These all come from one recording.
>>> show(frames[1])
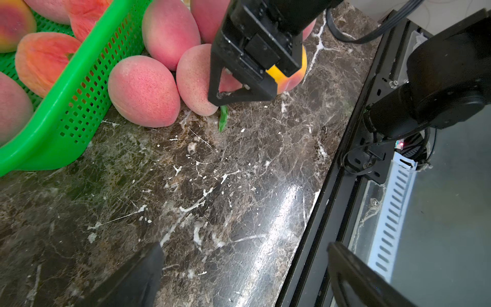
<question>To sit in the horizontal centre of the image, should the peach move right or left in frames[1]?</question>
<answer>right</answer>
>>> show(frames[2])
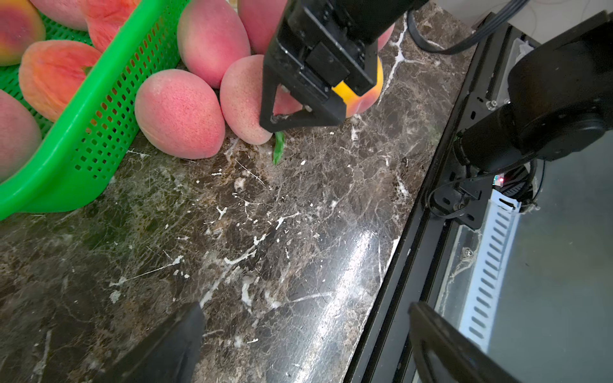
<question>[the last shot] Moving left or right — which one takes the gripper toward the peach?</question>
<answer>left</answer>
